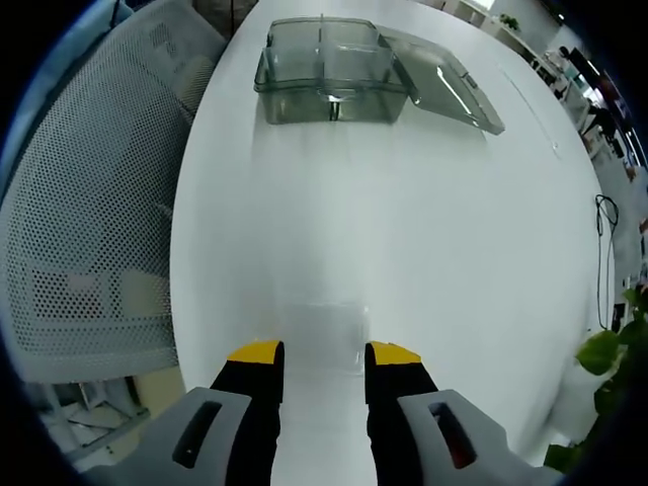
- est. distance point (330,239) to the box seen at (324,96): 0.103 meters
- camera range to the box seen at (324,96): 0.125 meters
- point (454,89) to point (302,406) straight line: 0.316 meters
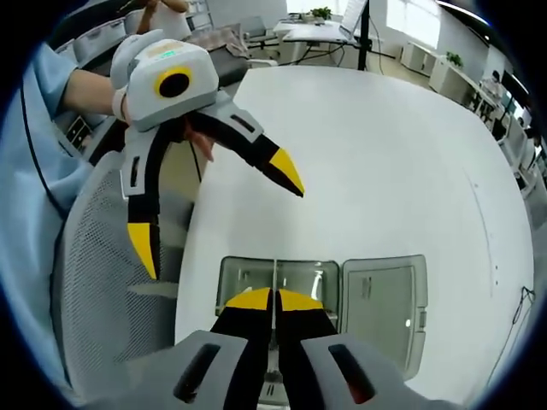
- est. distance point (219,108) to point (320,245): 0.188 meters
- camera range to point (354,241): 0.209 meters
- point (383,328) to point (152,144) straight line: 0.285 meters
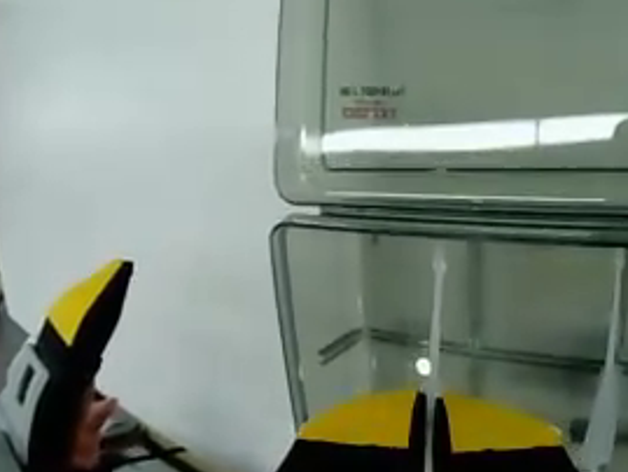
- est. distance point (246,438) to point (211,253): 0.118 meters
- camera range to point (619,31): 0.102 meters
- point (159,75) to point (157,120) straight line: 0.026 meters
